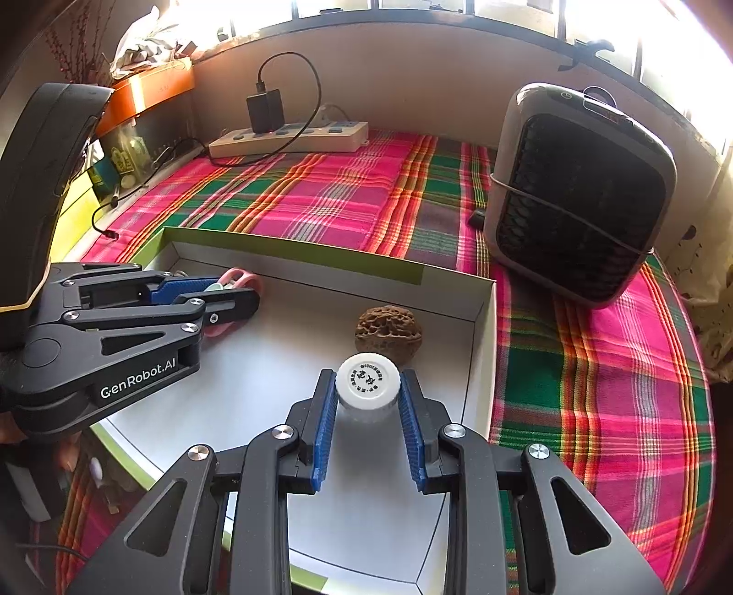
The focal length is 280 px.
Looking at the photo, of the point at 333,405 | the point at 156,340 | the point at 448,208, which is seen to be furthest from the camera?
the point at 448,208

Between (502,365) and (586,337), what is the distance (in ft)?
0.244

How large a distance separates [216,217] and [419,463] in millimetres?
269

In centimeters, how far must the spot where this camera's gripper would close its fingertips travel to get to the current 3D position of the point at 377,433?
2.4

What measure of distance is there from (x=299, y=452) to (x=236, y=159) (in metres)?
0.420

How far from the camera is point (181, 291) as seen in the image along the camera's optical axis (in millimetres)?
133

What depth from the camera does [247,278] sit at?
0.503 ft

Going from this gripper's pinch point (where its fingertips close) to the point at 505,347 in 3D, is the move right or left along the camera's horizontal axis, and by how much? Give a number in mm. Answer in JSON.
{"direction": "right", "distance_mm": 79}

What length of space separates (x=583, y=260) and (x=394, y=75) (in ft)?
1.243

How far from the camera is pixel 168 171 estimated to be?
0.391 m

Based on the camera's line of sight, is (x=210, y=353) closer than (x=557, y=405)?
No

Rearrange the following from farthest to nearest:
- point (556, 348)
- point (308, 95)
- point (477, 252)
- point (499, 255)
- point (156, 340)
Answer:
point (308, 95)
point (477, 252)
point (499, 255)
point (556, 348)
point (156, 340)

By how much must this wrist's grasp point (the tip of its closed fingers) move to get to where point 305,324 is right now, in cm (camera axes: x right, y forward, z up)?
(-3.4, 2.9, 2.7)

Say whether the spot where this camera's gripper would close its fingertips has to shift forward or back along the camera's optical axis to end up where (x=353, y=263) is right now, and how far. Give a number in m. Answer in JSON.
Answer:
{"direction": "forward", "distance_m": 0.020}

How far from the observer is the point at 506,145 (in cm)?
12.9

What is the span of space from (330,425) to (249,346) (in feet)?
0.258

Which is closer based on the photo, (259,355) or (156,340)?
(156,340)

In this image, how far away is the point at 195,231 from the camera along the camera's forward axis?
0.563ft

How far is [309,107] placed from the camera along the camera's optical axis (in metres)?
0.386

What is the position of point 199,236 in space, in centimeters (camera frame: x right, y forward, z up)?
(-11.9, 17.4, 5.1)

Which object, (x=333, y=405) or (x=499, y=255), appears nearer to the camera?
(x=333, y=405)

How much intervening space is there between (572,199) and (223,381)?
217mm

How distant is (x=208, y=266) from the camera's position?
0.193 metres

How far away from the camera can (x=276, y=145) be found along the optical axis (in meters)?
0.335

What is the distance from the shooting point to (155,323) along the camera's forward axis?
9.1cm

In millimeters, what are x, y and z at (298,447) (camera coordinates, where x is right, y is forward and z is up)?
(-20, 74, -41)

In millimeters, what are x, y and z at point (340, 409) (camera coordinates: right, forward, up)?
(-12, 127, -49)
